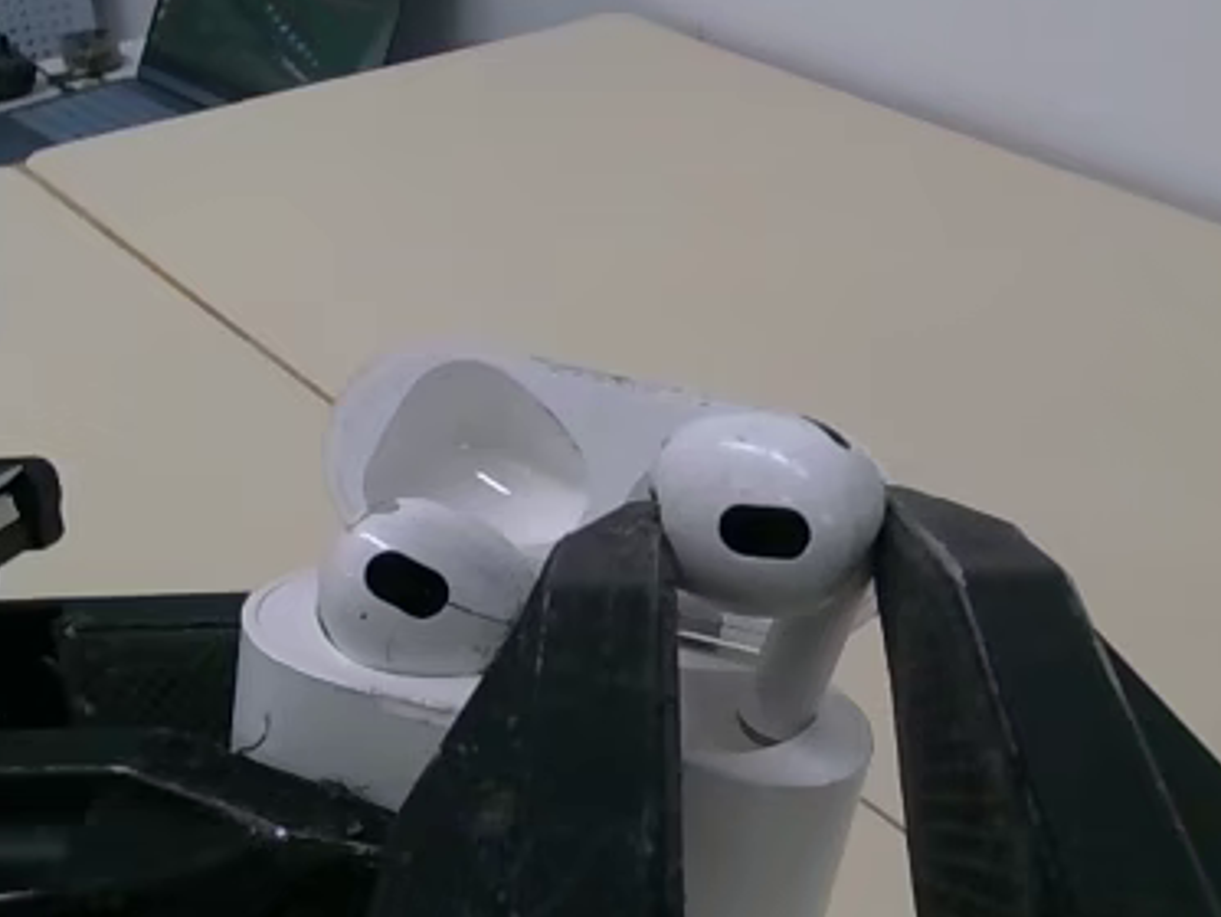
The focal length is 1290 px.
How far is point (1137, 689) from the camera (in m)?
0.07
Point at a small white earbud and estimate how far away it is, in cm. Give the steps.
Location: (423, 587)
Edge pixels: (380, 670), (459, 512)
Span in the image = √((459 - 380)² + (670 - 512)²) = 177 px
Real span ≈ 1.4 cm
Depth = focal length × real span / span in the image = 1290 × 1.4 / 177 = 10.2 cm
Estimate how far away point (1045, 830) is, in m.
0.06
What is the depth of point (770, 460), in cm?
9.4
